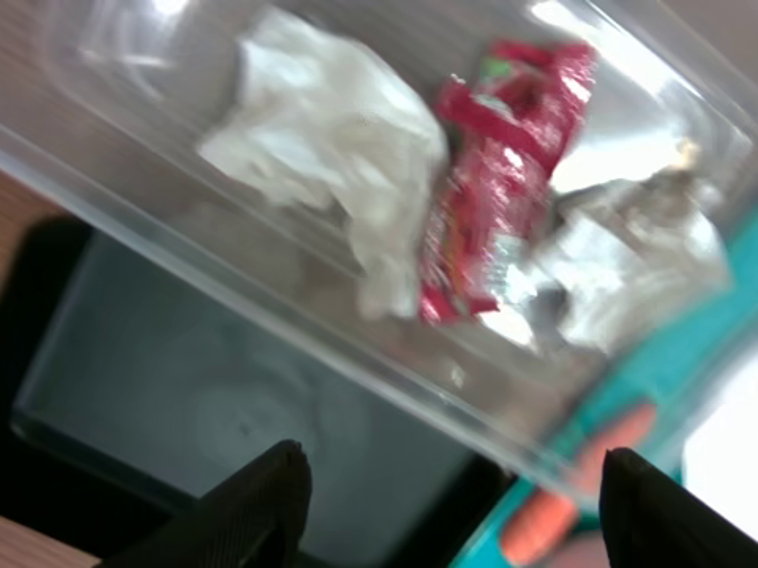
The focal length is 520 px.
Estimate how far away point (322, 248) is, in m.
0.274
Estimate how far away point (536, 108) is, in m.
0.217
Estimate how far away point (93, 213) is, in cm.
26.4
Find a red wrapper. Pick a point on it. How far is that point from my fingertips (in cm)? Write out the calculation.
Where the fingertips would meet: at (451, 466), depth ≈ 9.5 cm
Red wrapper: at (520, 115), depth ≈ 21.9 cm
Forward = object depth - fingertip depth = 21.9 - 9.5 = 12.4 cm
Right of the fingertips ≈ 2.8 cm
Down from the fingertips ≈ -10.6 cm
Total distance = √(forward² + right² + down²) = √(12.4² + 2.8² + (-10.6)²) = 16.6 cm
